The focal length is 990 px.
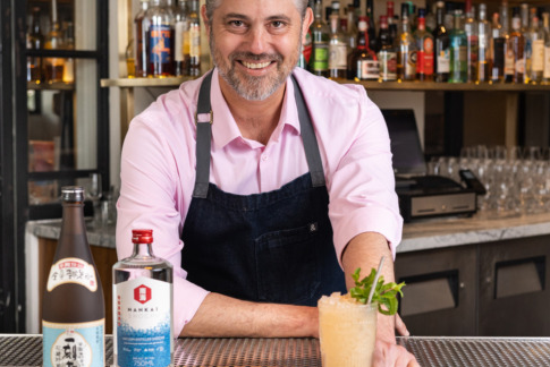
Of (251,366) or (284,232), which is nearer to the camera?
(251,366)

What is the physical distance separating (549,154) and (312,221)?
2.46 metres

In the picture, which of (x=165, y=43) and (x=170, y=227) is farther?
(x=165, y=43)

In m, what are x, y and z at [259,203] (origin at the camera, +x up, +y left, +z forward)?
(-0.05, 0.04, 2.28)

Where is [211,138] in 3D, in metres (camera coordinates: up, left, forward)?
(0.10, 0.14, 2.25)

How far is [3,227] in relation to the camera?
365 centimetres

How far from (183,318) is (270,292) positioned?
1.58 ft

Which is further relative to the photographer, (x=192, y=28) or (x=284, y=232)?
(x=192, y=28)

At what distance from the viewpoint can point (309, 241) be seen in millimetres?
2342

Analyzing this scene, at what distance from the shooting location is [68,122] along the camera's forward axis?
3883 millimetres

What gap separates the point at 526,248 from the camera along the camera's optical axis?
3892 millimetres

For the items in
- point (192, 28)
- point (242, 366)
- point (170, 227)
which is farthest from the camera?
point (192, 28)

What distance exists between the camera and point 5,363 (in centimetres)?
159

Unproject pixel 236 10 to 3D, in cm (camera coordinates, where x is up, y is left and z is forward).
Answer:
(36, 8, 206)

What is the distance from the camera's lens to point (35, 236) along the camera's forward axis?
3.65 m

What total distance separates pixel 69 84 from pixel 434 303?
5.35 ft

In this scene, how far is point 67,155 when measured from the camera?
3882 mm

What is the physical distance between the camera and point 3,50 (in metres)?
3.62

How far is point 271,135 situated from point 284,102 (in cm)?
8

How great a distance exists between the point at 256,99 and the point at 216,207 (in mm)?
280

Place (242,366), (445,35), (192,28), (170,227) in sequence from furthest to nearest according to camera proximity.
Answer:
1. (445,35)
2. (192,28)
3. (170,227)
4. (242,366)

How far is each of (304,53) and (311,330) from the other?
1.94m

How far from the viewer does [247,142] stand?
2.26 meters
